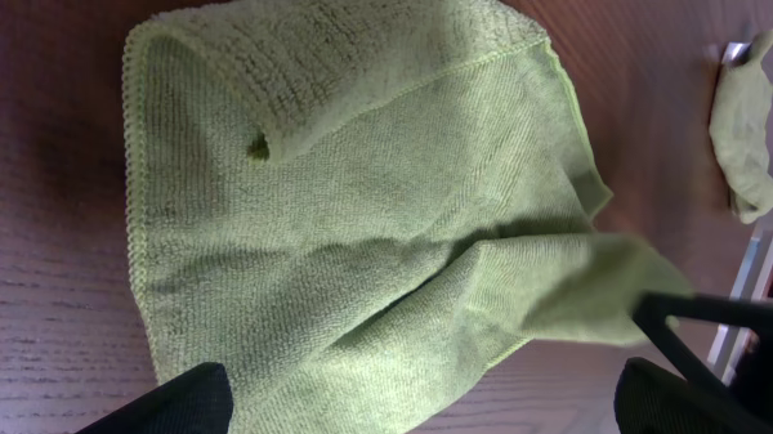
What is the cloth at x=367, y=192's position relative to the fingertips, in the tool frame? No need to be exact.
To get to the cloth at x=367, y=192: 2 centimeters left, 1 centimeter up and 10 centimeters forward.
